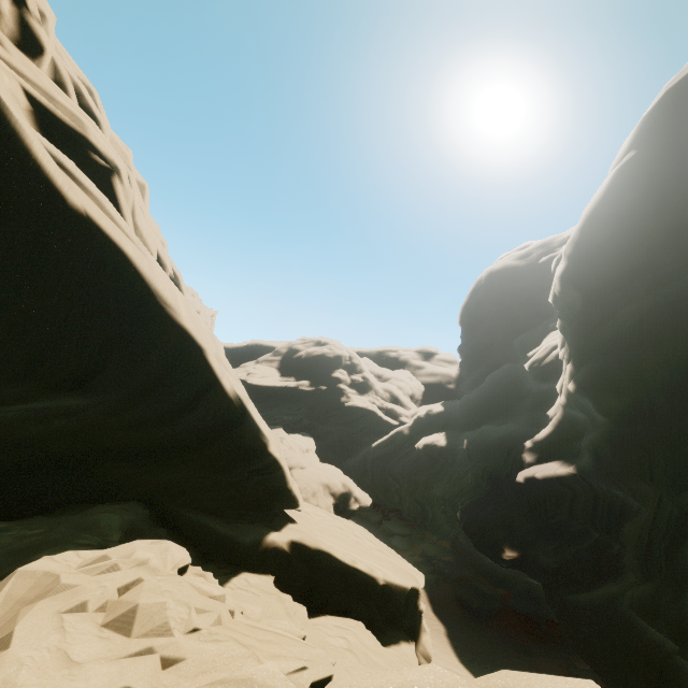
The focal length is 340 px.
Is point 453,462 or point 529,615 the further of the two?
point 453,462

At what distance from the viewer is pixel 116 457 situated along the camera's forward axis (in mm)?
8367

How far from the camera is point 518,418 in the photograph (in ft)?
131

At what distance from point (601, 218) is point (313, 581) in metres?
25.8

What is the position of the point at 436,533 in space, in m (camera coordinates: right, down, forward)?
(11.23, 22.91, 41.53)

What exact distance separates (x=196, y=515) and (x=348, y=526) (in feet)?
24.5

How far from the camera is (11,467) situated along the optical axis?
323 inches

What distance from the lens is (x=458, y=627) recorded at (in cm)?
2733

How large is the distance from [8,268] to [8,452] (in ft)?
16.3

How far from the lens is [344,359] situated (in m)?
63.9

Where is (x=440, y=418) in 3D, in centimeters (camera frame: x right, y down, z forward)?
(1525, 1184, 5453)

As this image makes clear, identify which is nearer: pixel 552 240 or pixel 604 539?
pixel 604 539

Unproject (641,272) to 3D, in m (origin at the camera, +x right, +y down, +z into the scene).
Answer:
(17.69, -4.25, 20.47)

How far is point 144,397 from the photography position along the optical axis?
7.44m

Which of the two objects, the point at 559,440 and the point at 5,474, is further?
the point at 559,440

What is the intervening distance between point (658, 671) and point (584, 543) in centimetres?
781

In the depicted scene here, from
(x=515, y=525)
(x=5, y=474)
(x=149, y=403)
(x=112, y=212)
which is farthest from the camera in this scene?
(x=515, y=525)

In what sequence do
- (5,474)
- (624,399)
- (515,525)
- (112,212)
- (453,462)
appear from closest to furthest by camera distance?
(112,212), (5,474), (624,399), (515,525), (453,462)

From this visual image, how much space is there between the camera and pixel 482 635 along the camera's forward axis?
2680 cm

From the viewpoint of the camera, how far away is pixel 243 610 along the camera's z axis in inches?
195

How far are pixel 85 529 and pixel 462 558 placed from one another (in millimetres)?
38077

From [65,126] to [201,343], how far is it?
21.8 ft

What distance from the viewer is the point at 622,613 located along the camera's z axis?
1802cm
